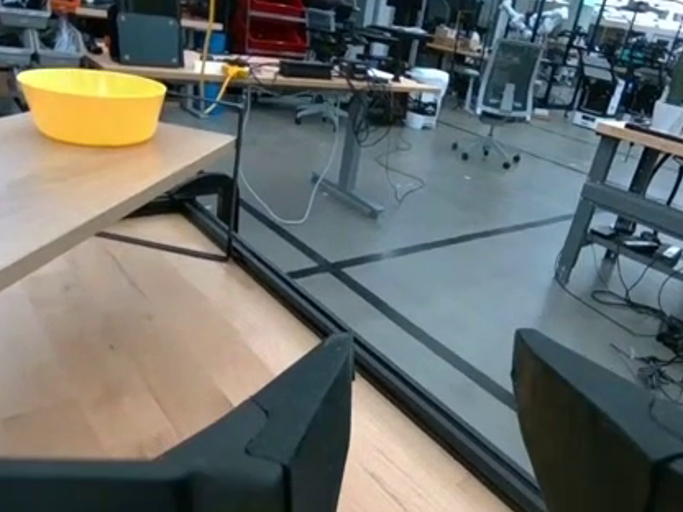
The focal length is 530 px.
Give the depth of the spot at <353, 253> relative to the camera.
2.68 m
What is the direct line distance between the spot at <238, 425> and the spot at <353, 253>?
2.62 m
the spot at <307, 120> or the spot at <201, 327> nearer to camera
the spot at <201, 327>
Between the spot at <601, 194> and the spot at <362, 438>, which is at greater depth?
the spot at <601, 194>
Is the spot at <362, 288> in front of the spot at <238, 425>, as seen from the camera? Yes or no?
no
